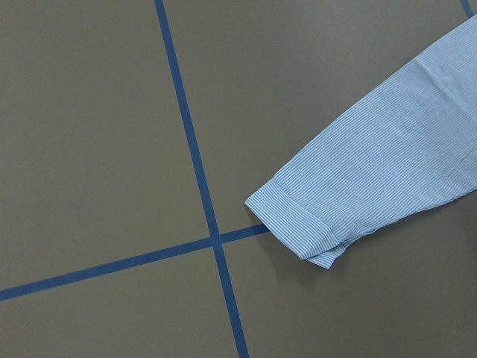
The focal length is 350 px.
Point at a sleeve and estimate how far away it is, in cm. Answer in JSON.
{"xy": [396, 156], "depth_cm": 40.2}
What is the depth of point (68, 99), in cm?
38.7
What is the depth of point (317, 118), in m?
0.410
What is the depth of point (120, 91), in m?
0.394
